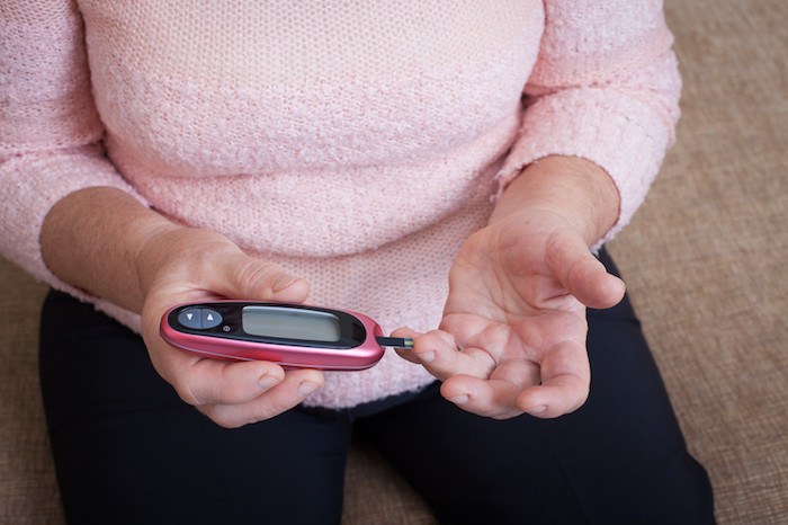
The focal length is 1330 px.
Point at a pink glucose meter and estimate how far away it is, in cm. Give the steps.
Pixel: (277, 335)
Edges: (162, 323), (412, 344)
Span in pixels = sqrt((412 - 162)**2 + (344 - 323)**2) = 251 px
Actual span ~ 12.0 cm
Depth = focal length * actual span / span in pixels = 1330 * 12.0 / 251 = 63.6 cm
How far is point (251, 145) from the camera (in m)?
0.708
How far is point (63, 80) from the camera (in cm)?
75.1
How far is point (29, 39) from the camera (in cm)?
72.0
